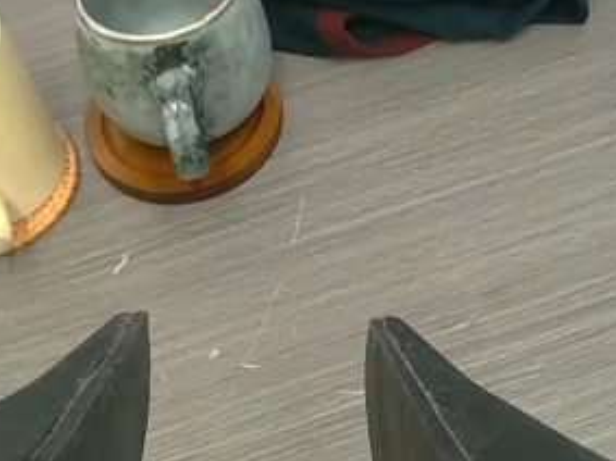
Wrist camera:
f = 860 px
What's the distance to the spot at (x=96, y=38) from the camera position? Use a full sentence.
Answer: Relative to the camera, the spot at (x=96, y=38) sits at a depth of 15.2 in.
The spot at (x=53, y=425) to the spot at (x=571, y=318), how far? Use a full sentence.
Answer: The Euclidean distance from the spot at (x=53, y=425) to the spot at (x=571, y=318) measures 13.2 in.
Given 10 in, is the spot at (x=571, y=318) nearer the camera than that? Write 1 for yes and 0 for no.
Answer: 0
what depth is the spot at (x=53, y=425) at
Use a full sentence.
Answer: In this image, the depth of the spot at (x=53, y=425) is roughly 3.7 in.
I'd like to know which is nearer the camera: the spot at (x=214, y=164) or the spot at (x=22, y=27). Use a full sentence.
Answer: Between the spot at (x=214, y=164) and the spot at (x=22, y=27), the lens is nearest to the spot at (x=214, y=164).
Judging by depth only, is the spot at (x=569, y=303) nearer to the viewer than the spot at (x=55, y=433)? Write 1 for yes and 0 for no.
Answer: 0
